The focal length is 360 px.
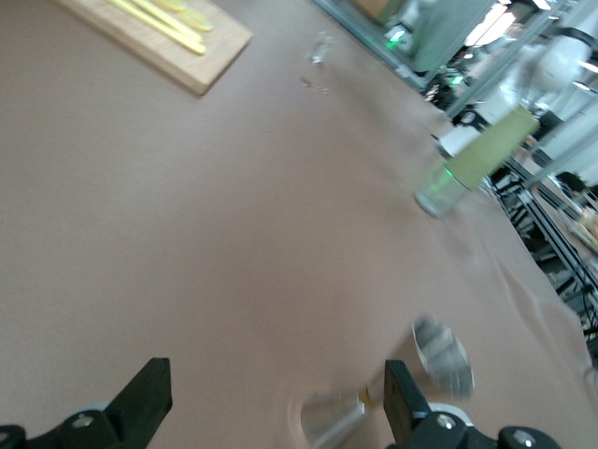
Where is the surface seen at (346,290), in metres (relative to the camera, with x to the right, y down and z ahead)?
(0.047, 0.067, 0.388)

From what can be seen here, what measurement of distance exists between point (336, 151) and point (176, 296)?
433mm

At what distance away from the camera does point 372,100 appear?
3.391 feet

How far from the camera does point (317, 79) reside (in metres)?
0.836

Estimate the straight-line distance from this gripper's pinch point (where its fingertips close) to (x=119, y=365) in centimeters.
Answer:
11.0

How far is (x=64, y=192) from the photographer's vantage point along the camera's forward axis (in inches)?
10.35

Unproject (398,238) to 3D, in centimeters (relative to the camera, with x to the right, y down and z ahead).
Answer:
(14.6, 1.5, 54.8)

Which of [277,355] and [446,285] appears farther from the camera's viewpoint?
[446,285]

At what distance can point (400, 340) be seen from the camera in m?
0.388

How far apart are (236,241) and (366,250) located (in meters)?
0.196

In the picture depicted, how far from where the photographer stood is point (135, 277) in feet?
0.831

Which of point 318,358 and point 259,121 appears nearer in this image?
point 318,358

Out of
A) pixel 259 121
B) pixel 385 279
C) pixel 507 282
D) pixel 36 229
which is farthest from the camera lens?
pixel 507 282

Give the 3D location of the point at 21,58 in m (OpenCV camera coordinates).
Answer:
(-0.254, -0.153, 0.324)

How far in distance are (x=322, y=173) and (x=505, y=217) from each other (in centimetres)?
80.0

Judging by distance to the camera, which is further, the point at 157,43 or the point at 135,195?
the point at 157,43

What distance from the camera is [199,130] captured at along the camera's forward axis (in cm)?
41.9

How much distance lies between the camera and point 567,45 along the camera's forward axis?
867 millimetres

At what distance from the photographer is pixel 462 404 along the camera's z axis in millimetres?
380

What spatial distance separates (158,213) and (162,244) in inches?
1.29

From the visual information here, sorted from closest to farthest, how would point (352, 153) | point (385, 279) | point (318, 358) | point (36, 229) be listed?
point (36, 229) < point (318, 358) < point (385, 279) < point (352, 153)

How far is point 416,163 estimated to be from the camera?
0.881 m

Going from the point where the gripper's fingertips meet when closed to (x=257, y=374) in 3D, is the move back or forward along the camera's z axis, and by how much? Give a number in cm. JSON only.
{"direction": "forward", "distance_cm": 9.7}

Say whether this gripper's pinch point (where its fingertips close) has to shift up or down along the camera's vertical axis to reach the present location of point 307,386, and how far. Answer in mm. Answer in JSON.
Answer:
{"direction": "down", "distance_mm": 61}

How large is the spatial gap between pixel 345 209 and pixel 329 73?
0.580 m

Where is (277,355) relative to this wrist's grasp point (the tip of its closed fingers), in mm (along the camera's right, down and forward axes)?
(-9, 37, 118)

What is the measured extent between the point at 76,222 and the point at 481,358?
0.477m
